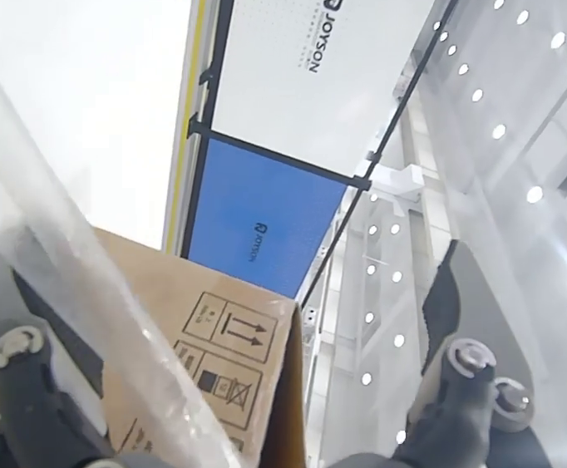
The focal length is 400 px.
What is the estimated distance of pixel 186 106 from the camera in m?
2.198

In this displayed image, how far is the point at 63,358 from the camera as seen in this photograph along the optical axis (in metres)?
0.082

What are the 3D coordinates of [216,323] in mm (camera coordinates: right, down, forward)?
(-37, 51, 222)

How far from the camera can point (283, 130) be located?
232.9cm

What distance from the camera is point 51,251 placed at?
97 millimetres

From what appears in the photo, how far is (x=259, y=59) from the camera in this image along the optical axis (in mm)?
2107

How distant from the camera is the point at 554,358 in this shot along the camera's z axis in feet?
18.840

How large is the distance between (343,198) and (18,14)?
2459 millimetres

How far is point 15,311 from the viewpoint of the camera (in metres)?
0.081

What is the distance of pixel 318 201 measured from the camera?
8.401 feet

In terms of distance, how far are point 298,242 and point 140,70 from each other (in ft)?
8.220

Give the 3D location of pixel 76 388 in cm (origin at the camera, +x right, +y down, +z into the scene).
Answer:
(-4.5, 3.4, 8.2)

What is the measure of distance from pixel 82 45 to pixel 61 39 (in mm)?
18

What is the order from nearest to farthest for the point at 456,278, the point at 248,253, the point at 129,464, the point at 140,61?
the point at 129,464 → the point at 456,278 → the point at 140,61 → the point at 248,253

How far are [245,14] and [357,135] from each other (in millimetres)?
883

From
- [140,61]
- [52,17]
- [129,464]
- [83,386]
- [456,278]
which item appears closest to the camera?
[129,464]

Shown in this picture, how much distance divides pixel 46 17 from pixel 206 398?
7.72 inches

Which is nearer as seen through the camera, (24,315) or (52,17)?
(24,315)

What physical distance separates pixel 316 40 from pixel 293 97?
319 millimetres

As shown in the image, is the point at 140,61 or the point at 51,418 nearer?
the point at 51,418

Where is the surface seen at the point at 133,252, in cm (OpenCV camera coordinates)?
(-9.4, 1.2, 24.4)

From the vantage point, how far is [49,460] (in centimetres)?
6.5

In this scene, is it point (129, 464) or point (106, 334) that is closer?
point (129, 464)
